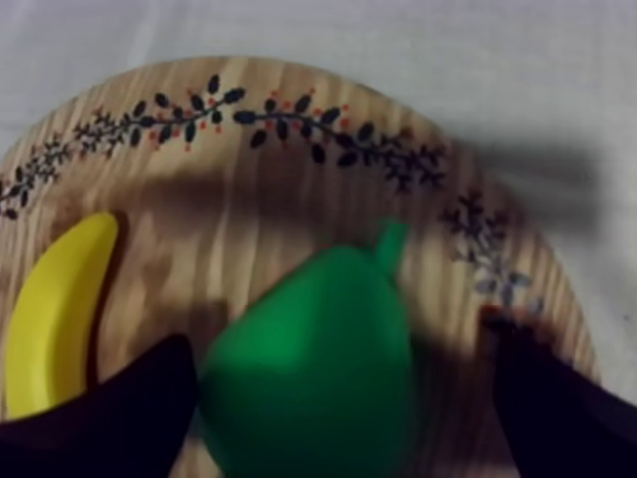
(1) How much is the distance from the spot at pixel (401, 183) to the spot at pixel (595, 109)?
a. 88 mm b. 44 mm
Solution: a
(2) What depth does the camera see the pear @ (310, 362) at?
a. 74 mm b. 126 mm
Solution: b
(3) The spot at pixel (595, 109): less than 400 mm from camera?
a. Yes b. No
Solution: a
